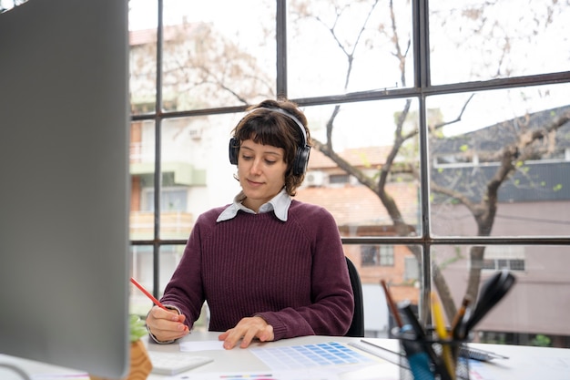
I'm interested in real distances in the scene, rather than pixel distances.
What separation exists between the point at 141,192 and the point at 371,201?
1.20m

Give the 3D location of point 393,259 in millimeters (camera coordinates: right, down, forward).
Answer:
(476, 303, 2229)

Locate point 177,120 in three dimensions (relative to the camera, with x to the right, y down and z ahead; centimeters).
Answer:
(-56, -36, 265)

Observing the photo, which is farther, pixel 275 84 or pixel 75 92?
pixel 275 84

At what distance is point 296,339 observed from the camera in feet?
3.80

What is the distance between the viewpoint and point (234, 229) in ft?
5.24

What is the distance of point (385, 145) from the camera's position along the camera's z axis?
90.0 inches

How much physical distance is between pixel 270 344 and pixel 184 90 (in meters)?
1.83

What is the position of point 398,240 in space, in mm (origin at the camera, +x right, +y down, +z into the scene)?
(488, 216, 2195)

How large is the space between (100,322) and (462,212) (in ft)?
6.23

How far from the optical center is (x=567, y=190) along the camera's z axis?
6.66ft

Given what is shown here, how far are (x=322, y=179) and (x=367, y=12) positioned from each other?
0.79m

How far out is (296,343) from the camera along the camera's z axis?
44.1 inches

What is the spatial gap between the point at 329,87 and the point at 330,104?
78mm

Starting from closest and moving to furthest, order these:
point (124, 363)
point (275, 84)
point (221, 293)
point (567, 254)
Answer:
point (124, 363), point (221, 293), point (567, 254), point (275, 84)

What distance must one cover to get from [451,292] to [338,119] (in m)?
0.92

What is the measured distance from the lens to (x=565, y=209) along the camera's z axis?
6.59ft

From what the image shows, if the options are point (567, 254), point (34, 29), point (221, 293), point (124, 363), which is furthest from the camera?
point (567, 254)

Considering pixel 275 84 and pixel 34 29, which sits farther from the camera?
pixel 275 84

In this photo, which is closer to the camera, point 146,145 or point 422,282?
point 422,282

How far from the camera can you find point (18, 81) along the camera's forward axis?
0.62 meters

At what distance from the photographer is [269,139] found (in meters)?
1.52

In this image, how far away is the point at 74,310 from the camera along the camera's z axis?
1.73ft
